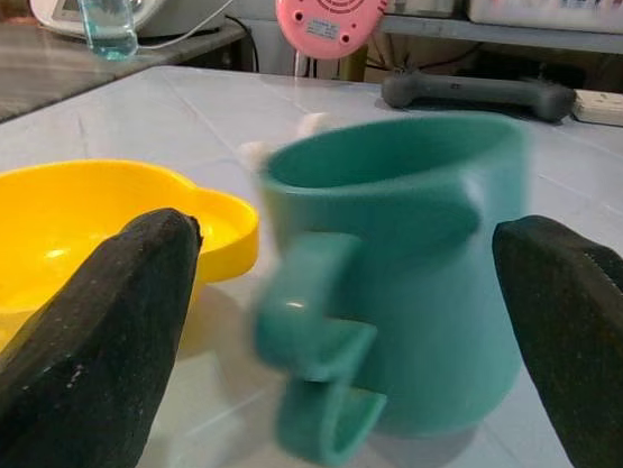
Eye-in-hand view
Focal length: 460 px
Does the surface at column 176, row 104 appear closer to the camera than the surface at column 119, row 423 in this picture? Yes or no?
No
Please report the distance between the lens and the surface at column 43, row 282. Measure in mm. A rough figure will do. Answer in a sentence.
Judging by eye, the surface at column 43, row 282 is 205 millimeters from the camera.
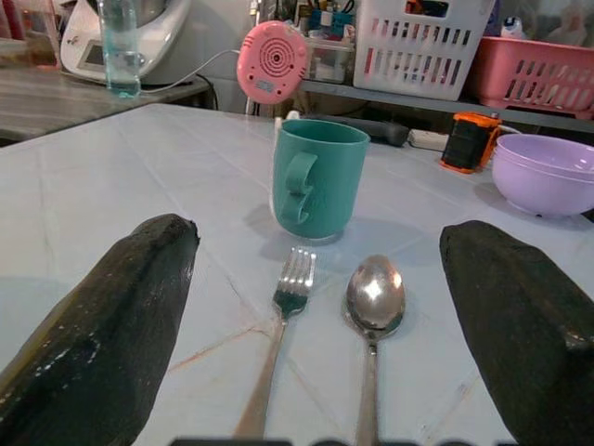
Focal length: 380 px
Does the surface at column 145, row 163 appear closer to the camera than the surface at column 229, row 301 in this picture? Yes or no?
No
Please report the distance between the lens and the surface at column 397, row 187. Measure in mm. A rough figure will do. Answer in a sentence.
Judging by eye, the surface at column 397, row 187 is 490 millimeters from the camera.
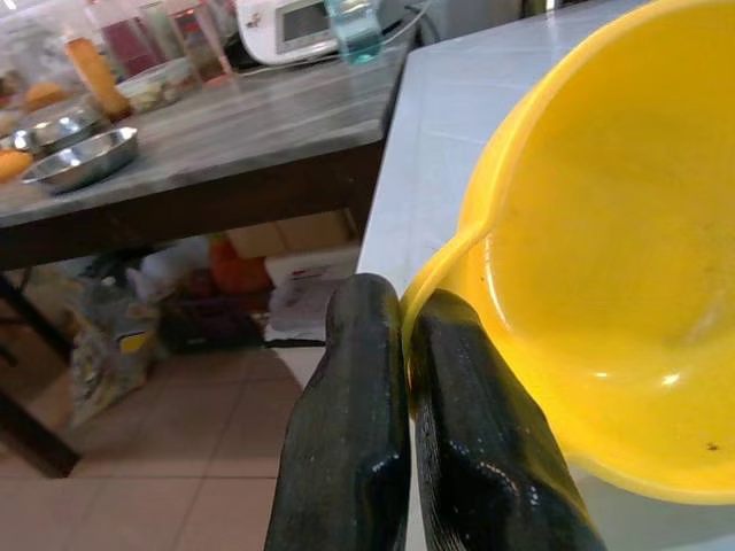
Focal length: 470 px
Does the surface at column 378, row 364 appear closer to the camera than the surface at column 52, row 126 in this picture? Yes or no?
Yes
Please report the distance between the lens and the surface at column 148, row 312. Measure in mm. A rough figure will do. Answer in a sentence.
Judging by eye, the surface at column 148, row 312 is 1297 millimeters from the camera.
